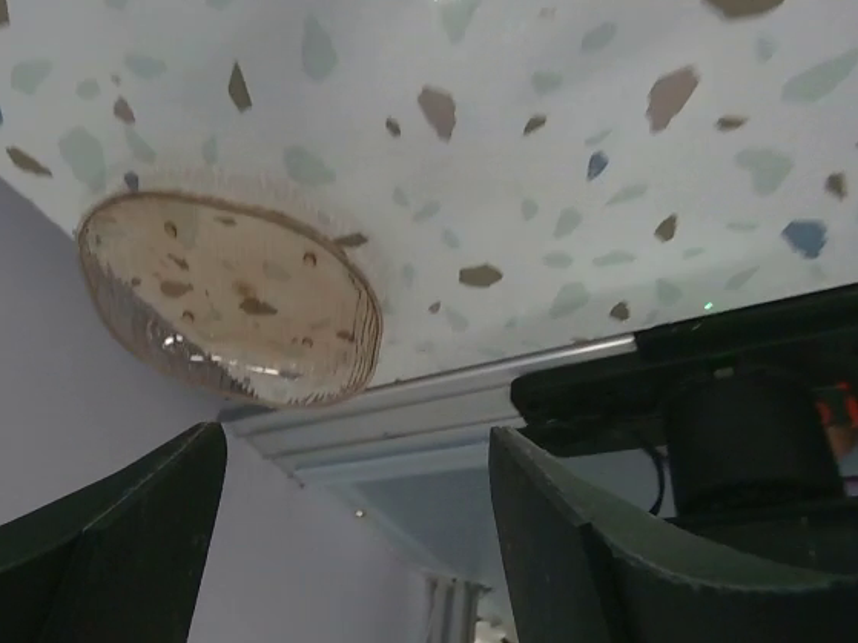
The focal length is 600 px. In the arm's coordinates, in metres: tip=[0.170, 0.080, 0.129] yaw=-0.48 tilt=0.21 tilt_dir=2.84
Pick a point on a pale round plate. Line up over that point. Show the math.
Pale round plate: pixel (229, 300)
Where the gripper would land: (429, 157)
Offset right in the picture ≈ -0.095 m
Offset up in the picture ≈ -0.095 m
Picture right, in the arm's axes = (cos(yaw), sin(yaw)) = (cos(-0.48), sin(-0.48)) = (0.887, -0.462)
Picture up, in the arm's axes = (-sin(yaw), cos(yaw)) = (0.462, 0.887)
Move = offset right · picture right + offset up · picture up = -0.095 · (0.887, -0.462) + (-0.095) · (0.462, 0.887) = (-0.128, -0.040) m
Goal = tip + move = (0.170, 0.080) + (-0.128, -0.040) = (0.042, 0.040) m
Distance to move = √((-0.128)² + (-0.040)²) = 0.134 m
Lined up before the move (within 0.02 m)? 0.134 ≥ 0.02, so no
